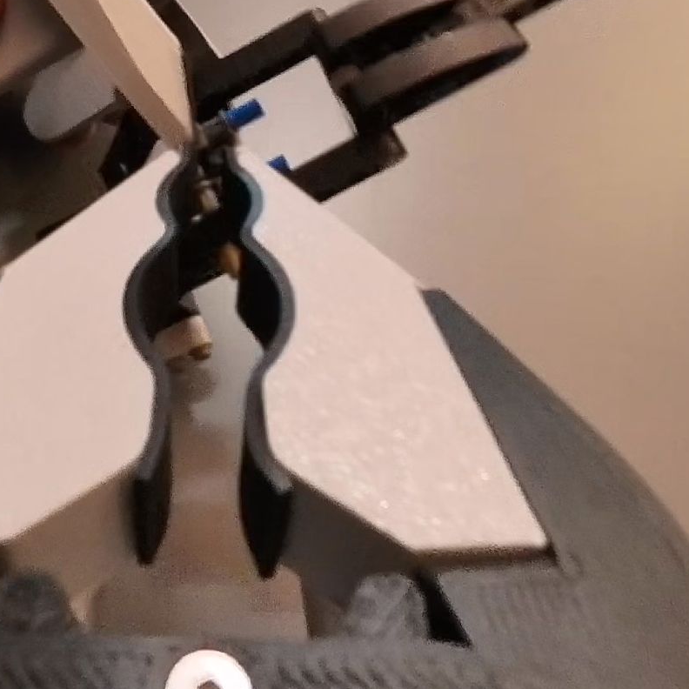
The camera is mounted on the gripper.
pixel column 34, row 100 further than 3 in from cam
[A] No
[B] Yes
Answer: [B] Yes
Given pixel column 167, row 296 and pixel column 420, row 440, return the one farther from the camera.
[A] pixel column 420, row 440
[B] pixel column 167, row 296
Answer: [B] pixel column 167, row 296
Can you tell me which is farther away, pixel column 370, row 524 or pixel column 401, row 180?
[A] pixel column 401, row 180
[B] pixel column 370, row 524
Answer: [A] pixel column 401, row 180
checking depth order, pixel column 128, row 606 or pixel column 268, row 197 nearer the camera?
[A] pixel column 128, row 606
[B] pixel column 268, row 197
Answer: [B] pixel column 268, row 197
